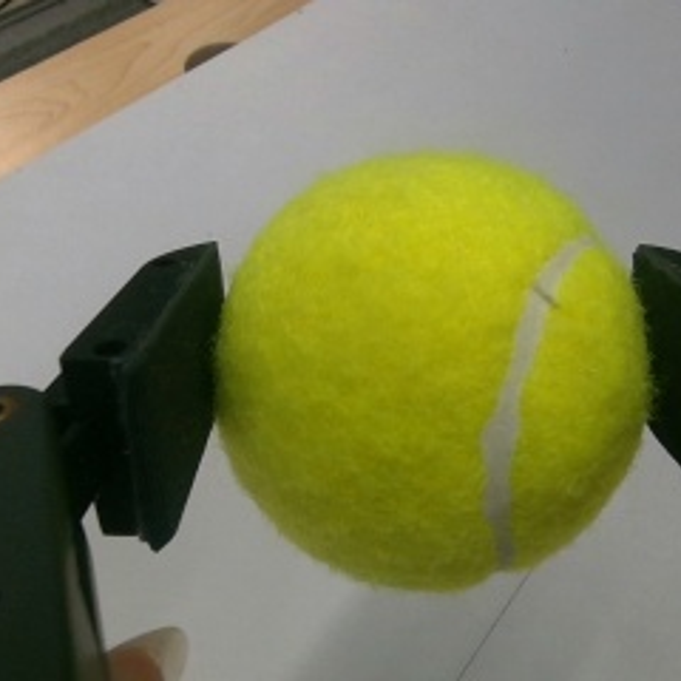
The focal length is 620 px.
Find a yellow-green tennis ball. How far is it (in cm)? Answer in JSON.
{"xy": [432, 361], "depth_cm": 8.1}
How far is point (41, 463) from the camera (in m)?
0.065
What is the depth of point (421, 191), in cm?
8.8
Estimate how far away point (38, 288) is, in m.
0.263
